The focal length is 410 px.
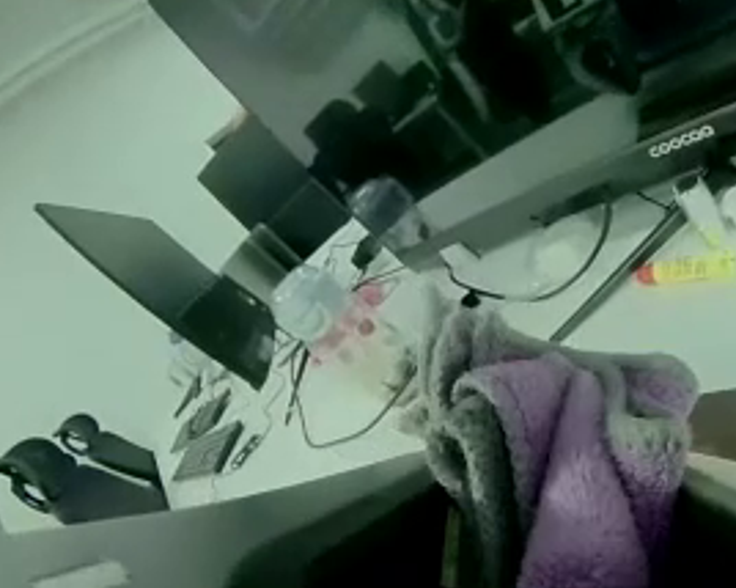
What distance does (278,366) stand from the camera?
1.01 meters

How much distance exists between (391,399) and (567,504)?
404mm

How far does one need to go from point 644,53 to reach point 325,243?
3.338 ft

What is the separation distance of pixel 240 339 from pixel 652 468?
2.024 feet

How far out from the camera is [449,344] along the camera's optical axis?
0.10m

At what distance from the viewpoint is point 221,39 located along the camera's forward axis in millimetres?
341

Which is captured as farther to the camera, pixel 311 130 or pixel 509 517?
pixel 311 130

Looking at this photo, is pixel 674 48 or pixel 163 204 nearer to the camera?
pixel 674 48

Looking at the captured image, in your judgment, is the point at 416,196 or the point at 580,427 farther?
the point at 416,196

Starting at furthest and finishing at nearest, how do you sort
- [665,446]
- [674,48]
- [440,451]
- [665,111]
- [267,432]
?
[267,432] → [665,111] → [674,48] → [440,451] → [665,446]

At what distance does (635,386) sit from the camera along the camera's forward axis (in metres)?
0.09

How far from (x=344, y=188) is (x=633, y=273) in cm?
27.9

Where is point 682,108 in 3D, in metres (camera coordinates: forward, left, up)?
(0.177, -0.174, 0.109)

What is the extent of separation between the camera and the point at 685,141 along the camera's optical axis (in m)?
0.19

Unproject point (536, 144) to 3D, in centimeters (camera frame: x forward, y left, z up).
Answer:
(25.6, -11.0, 10.3)

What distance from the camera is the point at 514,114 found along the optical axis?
0.25 m

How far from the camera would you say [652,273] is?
267 millimetres

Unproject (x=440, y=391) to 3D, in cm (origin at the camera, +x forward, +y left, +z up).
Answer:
(10.0, -1.6, -2.4)

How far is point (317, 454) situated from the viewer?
1.904 feet

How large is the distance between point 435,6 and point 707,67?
0.550 feet

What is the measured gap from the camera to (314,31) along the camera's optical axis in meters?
0.28

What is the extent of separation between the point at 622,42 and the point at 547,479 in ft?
0.73

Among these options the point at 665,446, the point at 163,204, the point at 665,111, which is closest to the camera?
the point at 665,446
